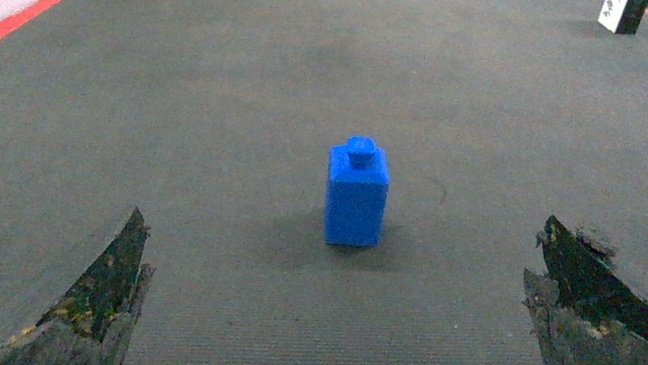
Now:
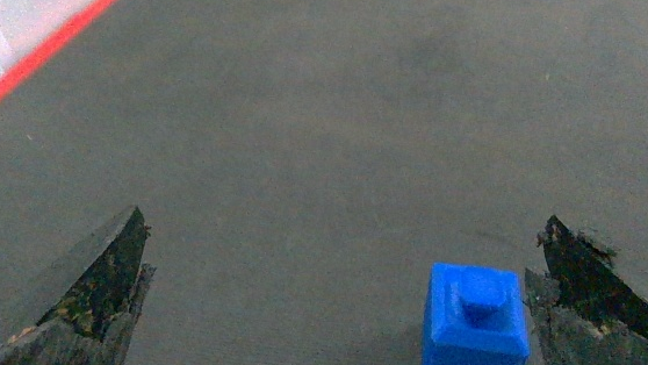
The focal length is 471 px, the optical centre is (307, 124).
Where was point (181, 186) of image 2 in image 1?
[132, 134]
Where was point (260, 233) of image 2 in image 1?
[201, 160]
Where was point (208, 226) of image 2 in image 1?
[158, 157]
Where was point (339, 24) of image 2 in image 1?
[257, 34]
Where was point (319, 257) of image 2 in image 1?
[249, 173]
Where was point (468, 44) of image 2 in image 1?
[358, 51]
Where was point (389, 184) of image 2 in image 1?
[300, 131]
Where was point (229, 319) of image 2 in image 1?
[181, 209]
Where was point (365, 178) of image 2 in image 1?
[281, 128]
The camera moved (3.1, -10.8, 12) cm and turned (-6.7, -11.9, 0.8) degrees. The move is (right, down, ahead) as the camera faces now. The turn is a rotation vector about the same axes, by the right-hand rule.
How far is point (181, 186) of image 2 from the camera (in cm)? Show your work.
Match in image 1: (132, 134)
Lens distortion: small
With the camera's turn undone = (132, 134) rotated by (6.7, 11.9, -0.8) degrees = (236, 81)
Shift in y = 81 - 186 = -105 px
Pixels from centre = 81 - 124 = -43 px
Depth = (focal length · move down - pixels from centre · move ahead) / shift = (471 · (-10.8) - (-43) · 12) / (-105) = (-5086.8 - (-516)) / (-105) = -4570.8 / (-105) = 43.5 cm
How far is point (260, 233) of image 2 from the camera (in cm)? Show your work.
Match in image 1: (201, 160)
Lens distortion: small
With the camera's turn undone = (201, 160) rotated by (6.7, 11.9, -0.8) degrees = (301, 105)
Shift in y = 105 - 233 = -128 px
Pixels from centre = 105 - 124 = -19 px
Depth = (focal length · move down - pixels from centre · move ahead) / shift = (471 · (-10.8) - (-19) · 12) / (-128) = (-5086.8 - (-228)) / (-128) = -4858.8 / (-128) = 38.0 cm
